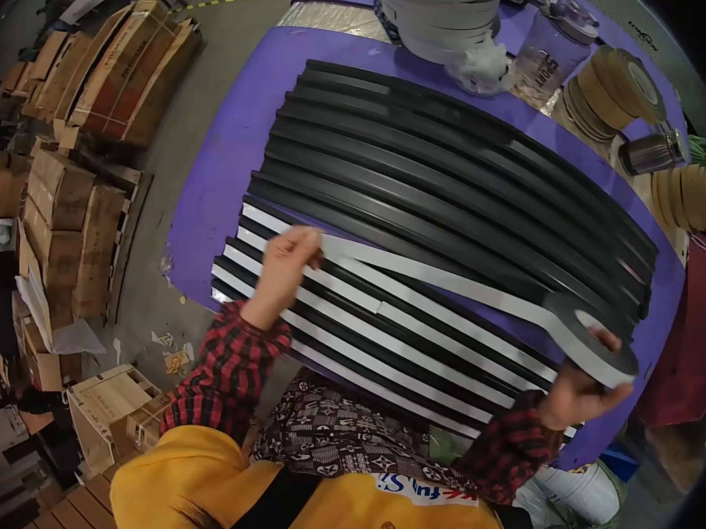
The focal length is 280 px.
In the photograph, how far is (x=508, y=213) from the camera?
364 millimetres

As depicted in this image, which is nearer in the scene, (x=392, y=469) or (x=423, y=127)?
(x=392, y=469)

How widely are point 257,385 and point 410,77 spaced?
531 millimetres

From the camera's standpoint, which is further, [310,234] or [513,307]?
[310,234]

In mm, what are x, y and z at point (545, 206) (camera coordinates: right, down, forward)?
(307, -94, 355)

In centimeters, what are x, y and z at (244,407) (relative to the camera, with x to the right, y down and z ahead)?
(-13.6, 18.3, 30.1)

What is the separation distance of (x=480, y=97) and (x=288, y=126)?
13.29 inches

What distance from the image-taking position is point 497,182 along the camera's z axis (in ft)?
1.197

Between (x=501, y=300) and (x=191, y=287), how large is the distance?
1.661 feet

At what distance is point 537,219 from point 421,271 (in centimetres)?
23.9

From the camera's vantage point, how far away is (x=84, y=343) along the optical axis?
1140 millimetres

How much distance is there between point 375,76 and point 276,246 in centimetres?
34.2

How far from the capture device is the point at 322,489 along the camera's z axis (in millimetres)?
166

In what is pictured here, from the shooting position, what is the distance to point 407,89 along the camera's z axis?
1.286 feet

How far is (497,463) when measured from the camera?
0.757 ft

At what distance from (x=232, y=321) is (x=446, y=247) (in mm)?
301

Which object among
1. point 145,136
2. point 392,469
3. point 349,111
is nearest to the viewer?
point 392,469

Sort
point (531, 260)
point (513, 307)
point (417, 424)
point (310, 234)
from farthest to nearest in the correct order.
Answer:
point (417, 424), point (531, 260), point (310, 234), point (513, 307)

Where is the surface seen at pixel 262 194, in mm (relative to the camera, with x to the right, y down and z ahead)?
(-148, -119, 436)

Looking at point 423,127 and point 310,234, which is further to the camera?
point 423,127

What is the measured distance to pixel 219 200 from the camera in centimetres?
44.4

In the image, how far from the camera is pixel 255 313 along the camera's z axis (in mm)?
301

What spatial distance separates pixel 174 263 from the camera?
1.544 feet
